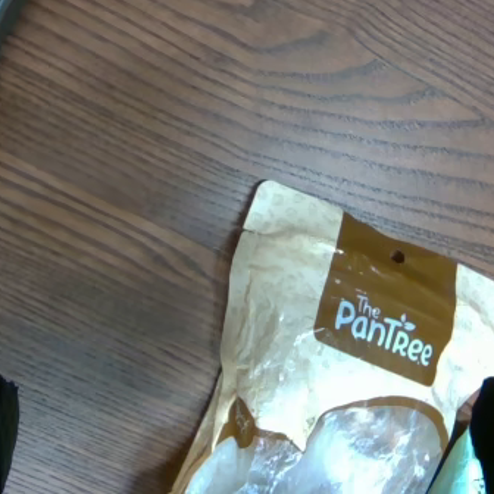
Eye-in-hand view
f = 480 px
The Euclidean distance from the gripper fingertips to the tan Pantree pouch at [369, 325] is 13.4 centimeters.
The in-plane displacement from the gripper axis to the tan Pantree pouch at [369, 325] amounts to 6.0 centimeters right and 6.0 centimeters down.
